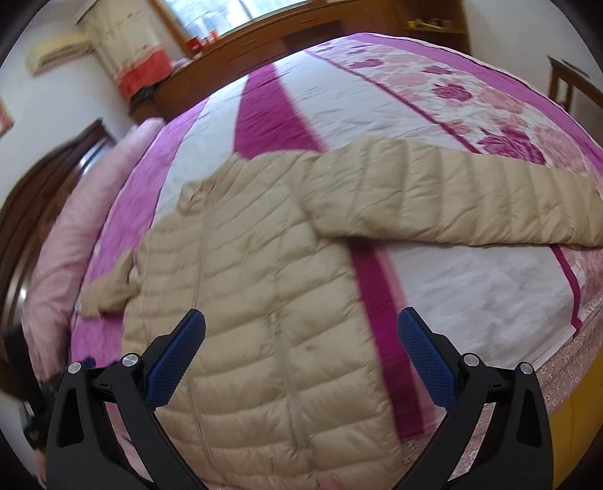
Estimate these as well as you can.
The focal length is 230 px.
Q: Along the viewing direction, how far away is point 155,95? (in cm)
A: About 159.7 cm from the camera.
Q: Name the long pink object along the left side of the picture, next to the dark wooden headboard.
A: It looks like a long pink pillow or bolster.
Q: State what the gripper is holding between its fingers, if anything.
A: Nothing; the jaws are open
Q: Identify whichever of point 387,68 and the jacket at 245,301 lies farther from the camera.
A: Point 387,68 is further away.
Q: How far away does point 241,287 sit from the point where this was shot? (in cm)
A: About 27.9 cm from the camera.
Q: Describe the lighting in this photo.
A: Indoor, with daylight from a window
